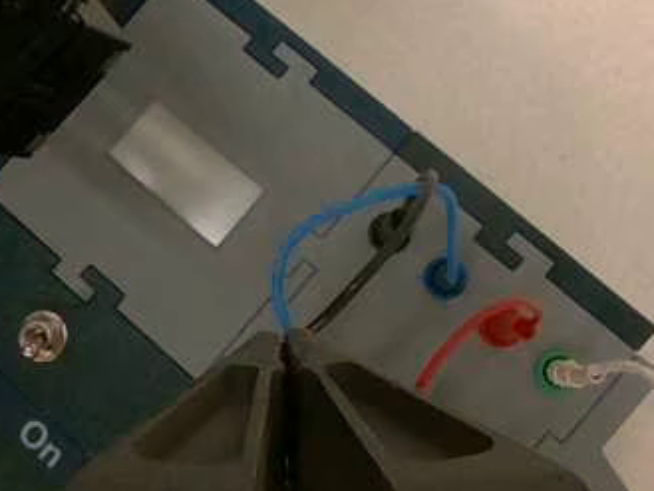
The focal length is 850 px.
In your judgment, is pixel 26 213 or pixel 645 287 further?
pixel 645 287

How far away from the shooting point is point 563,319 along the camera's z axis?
0.912 ft

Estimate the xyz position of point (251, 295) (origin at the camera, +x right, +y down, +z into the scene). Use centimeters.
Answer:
(-2.5, 1.6, 27.7)

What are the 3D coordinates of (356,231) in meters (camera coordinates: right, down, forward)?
(0.009, -0.005, 0.279)

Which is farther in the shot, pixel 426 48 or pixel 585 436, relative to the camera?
pixel 426 48

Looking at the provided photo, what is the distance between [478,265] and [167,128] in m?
0.111

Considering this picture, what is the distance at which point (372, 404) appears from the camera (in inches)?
4.22

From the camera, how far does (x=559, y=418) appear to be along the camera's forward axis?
0.903ft

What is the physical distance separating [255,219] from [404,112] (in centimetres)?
11.6

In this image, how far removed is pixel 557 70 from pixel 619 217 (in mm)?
67

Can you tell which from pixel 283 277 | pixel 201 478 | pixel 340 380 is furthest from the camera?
pixel 283 277

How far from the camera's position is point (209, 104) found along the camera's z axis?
0.924ft

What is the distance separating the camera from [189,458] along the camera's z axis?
89mm

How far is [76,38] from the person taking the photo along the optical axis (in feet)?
0.499

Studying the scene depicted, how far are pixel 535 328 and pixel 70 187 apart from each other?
15.9 centimetres

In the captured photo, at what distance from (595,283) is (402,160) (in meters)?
0.072

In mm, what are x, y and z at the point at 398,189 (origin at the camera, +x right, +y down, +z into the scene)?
(22, -18, 277)

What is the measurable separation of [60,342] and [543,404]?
15.7 centimetres

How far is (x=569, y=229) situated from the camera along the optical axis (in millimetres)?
365

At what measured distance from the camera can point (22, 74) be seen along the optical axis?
14.9 centimetres

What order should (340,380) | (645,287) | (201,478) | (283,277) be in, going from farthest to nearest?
(645,287) > (283,277) > (340,380) > (201,478)

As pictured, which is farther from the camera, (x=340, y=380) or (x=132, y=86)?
(x=132, y=86)

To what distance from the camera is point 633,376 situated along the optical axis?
27.7cm
